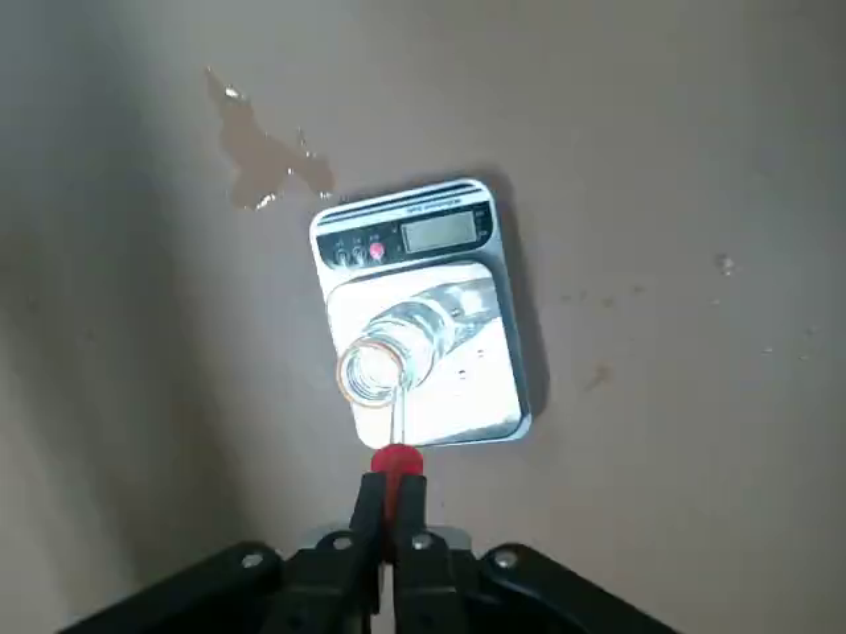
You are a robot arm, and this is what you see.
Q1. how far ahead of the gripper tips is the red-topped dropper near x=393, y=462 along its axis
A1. 0.6 cm.

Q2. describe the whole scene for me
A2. a black gripper is holding a dropper with a red bulb over a clear open bottle, which sits on a small digital scale. the scale is on a plain greyish-brown surface. there's a puddle of liquid near the scale and a few drops scattered around.

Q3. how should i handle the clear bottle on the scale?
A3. gently, keeping it upright

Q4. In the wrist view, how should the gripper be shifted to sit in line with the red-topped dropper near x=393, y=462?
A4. Left by 0.1 cm / up by 0.9 cm.

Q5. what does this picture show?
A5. a robot gripper holding a red-topped dropper at the mouth of a clear glass-looking bottle on a digital scale.

